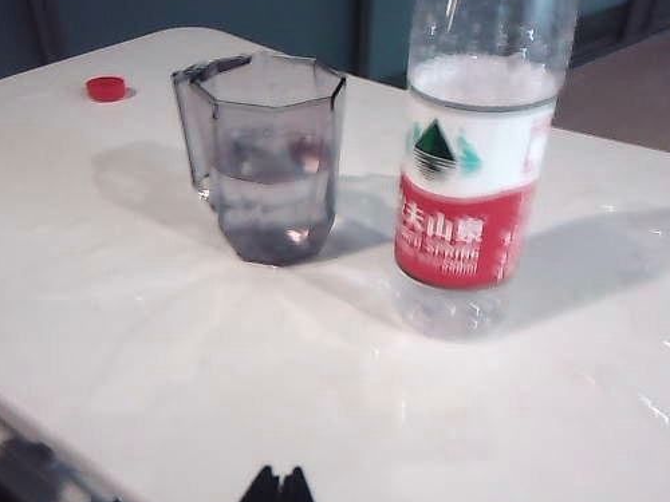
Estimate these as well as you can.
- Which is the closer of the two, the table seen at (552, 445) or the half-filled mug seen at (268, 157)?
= table
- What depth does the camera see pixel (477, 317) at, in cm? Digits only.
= 30.7
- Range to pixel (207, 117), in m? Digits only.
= 0.310
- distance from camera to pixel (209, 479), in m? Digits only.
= 0.248
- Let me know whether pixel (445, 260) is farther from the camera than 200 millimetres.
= yes
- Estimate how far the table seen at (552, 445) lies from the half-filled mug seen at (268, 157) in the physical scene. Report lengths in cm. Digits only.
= 19.0
